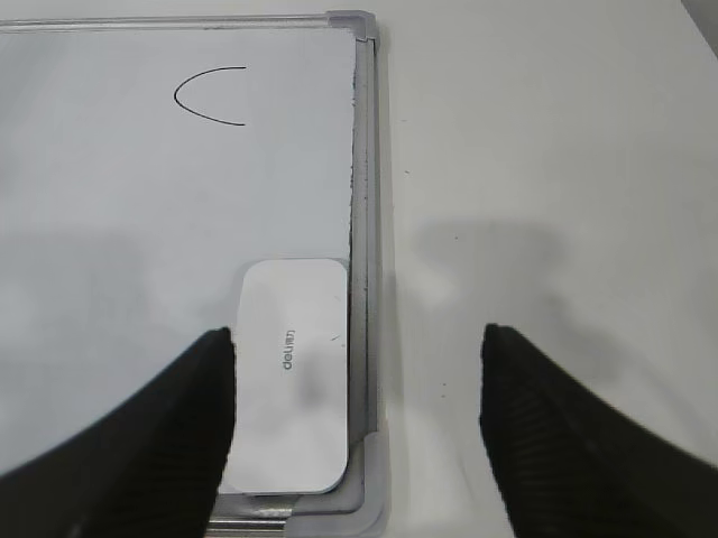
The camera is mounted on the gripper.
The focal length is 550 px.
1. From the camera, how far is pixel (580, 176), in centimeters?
42.4 centimeters from the camera.
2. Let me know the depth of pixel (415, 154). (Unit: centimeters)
The camera is 44.2 centimeters from pixel (415, 154).
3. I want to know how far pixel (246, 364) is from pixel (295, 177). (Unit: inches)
It's about 6.6 inches.
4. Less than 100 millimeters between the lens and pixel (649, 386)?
no
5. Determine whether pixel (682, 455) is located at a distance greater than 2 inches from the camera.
yes
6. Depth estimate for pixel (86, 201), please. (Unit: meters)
About 0.411 meters from the camera.
